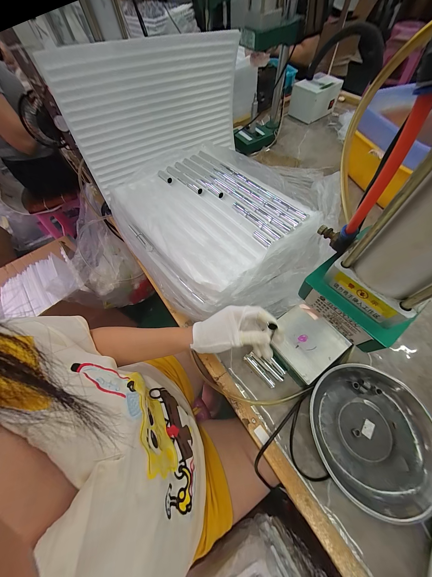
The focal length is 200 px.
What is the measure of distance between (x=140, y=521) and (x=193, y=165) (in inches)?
27.89

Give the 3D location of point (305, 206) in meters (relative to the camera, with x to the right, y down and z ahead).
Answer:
(0.215, -0.195, 0.477)

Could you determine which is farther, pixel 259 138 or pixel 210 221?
pixel 259 138

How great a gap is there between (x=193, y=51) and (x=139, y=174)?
323 mm

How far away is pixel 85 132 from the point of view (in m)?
0.501

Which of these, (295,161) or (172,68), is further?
(295,161)

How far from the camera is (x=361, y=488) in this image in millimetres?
310

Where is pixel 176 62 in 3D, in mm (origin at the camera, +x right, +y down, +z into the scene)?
(-97, -561, 495)

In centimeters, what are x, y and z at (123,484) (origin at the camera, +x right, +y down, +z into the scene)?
(-9.5, 20.2, 20.6)

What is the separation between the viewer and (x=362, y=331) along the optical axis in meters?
0.191

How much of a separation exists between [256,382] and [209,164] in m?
0.586

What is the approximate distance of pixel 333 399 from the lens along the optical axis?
0.376 meters

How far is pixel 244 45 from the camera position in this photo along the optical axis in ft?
1.906

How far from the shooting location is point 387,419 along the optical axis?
0.365 meters

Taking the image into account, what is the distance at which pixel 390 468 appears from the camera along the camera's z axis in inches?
12.95

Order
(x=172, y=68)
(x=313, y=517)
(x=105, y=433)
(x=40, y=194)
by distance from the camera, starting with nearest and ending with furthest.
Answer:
1. (x=105, y=433)
2. (x=313, y=517)
3. (x=172, y=68)
4. (x=40, y=194)

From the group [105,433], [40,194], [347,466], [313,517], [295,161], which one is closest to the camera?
[105,433]

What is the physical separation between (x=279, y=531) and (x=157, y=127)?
1.061 m

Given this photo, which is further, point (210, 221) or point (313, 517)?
point (210, 221)

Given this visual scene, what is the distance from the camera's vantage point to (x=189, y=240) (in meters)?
0.426

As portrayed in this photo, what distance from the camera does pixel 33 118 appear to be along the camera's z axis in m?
0.577

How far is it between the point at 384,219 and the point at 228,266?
9.83 inches

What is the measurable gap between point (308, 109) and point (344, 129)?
0.169 m
